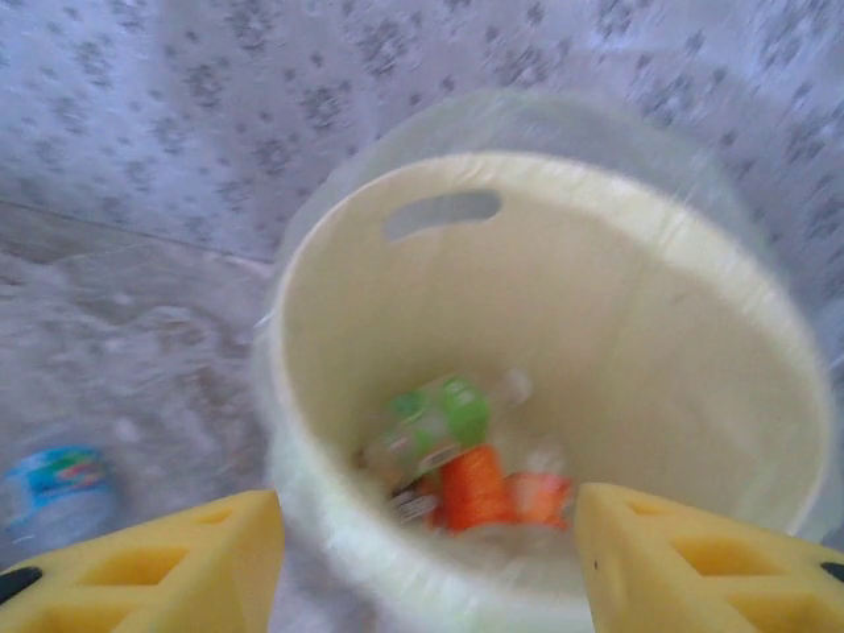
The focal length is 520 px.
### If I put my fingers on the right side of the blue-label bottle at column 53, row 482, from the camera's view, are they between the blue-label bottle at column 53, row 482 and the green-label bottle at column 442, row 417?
Yes.

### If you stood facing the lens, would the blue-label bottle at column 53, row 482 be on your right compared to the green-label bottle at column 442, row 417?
Yes.

